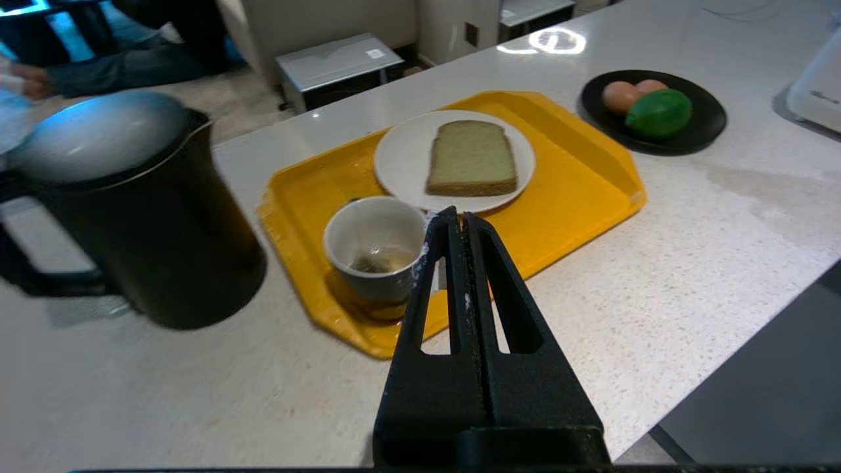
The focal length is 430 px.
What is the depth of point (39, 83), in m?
2.074
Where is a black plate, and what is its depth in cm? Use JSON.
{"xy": [707, 122], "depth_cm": 59.8}
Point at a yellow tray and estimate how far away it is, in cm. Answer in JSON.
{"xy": [582, 196], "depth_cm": 52.9}
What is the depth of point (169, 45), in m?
2.213
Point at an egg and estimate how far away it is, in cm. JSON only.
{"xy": [620, 94], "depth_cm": 60.3}
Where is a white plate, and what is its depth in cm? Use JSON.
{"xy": [404, 148], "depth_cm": 57.5}
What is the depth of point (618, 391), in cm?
37.4
